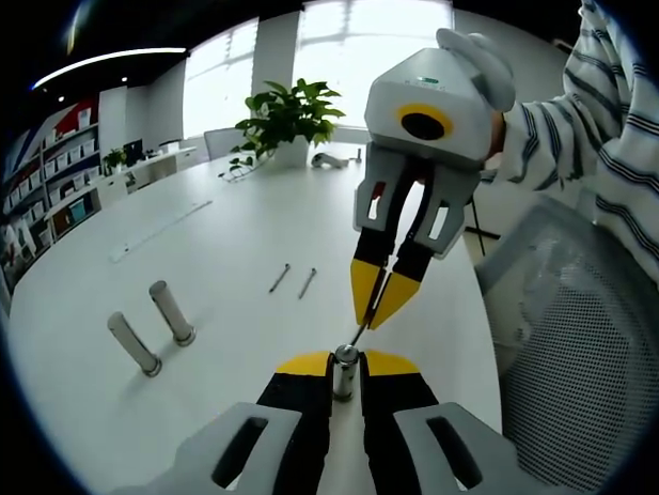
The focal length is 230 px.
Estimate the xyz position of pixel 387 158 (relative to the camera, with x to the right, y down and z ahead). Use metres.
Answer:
(0.039, -0.061, 0.143)

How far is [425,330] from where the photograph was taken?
20.1 cm

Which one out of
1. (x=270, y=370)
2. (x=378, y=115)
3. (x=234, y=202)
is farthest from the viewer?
(x=234, y=202)

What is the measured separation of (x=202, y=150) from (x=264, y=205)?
3.613m

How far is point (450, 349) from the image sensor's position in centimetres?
17.9

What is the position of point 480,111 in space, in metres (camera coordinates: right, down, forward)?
(0.069, -0.064, 0.074)

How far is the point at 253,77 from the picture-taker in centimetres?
222.2

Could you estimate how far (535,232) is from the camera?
0.679 feet

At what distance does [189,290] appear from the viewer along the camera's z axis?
239mm

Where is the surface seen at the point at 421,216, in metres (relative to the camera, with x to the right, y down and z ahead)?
(0.060, -0.021, 0.139)

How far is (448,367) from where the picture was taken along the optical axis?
0.531 feet

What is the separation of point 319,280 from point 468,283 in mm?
198

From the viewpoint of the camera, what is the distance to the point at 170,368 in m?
0.147

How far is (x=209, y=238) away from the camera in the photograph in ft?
1.137

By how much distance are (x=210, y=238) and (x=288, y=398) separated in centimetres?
34.3

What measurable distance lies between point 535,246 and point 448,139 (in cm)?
24.3

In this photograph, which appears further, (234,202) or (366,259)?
(234,202)

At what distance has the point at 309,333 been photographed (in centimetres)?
20.0

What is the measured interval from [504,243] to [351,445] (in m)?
0.310

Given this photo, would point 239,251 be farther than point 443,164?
Yes

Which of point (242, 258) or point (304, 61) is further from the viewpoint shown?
point (304, 61)

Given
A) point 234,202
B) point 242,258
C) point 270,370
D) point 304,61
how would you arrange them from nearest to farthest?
point 270,370 → point 242,258 → point 234,202 → point 304,61

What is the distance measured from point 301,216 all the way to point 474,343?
35.3 cm
